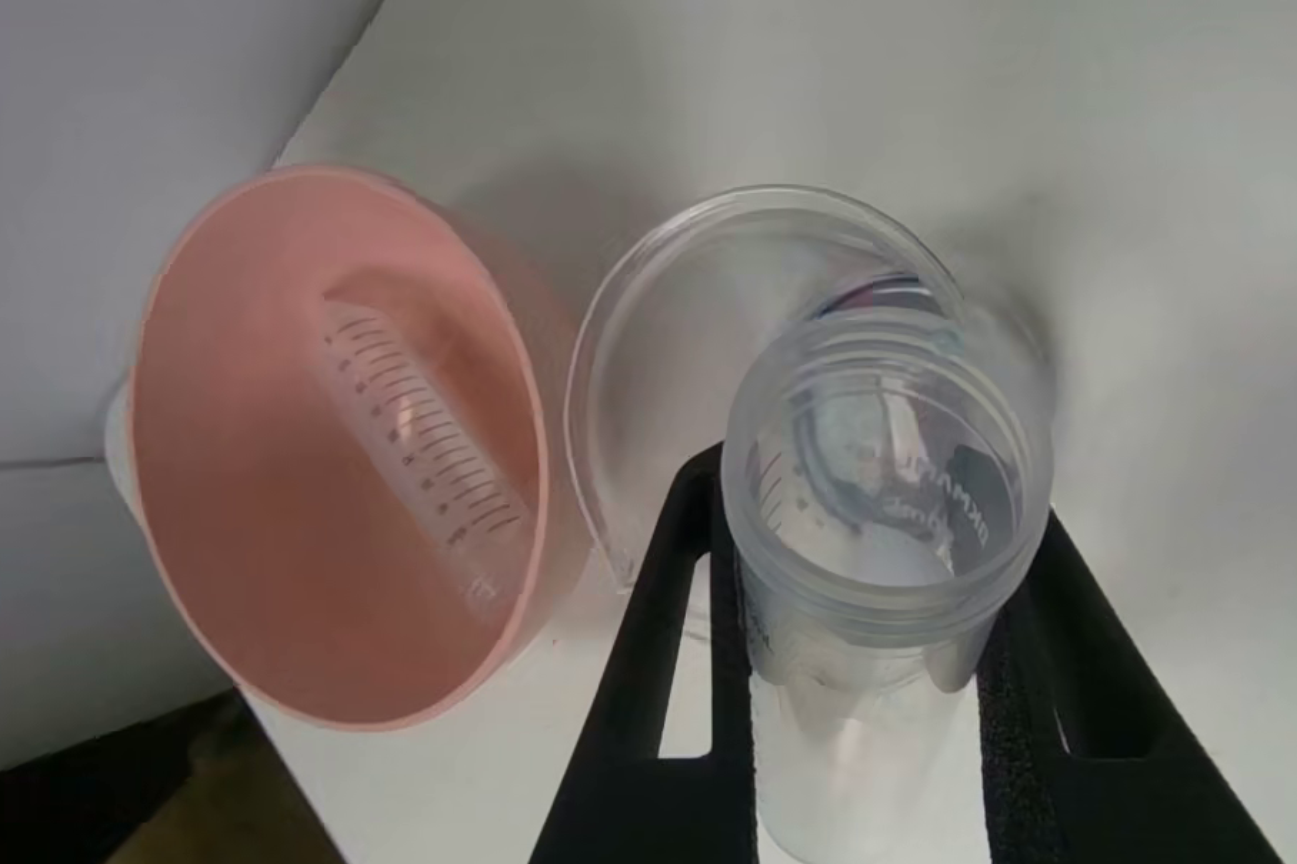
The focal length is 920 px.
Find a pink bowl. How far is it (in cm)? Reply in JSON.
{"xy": [296, 599], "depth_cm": 28.9}
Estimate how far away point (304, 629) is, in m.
0.28
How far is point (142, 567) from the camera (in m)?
0.52
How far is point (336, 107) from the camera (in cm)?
32.3
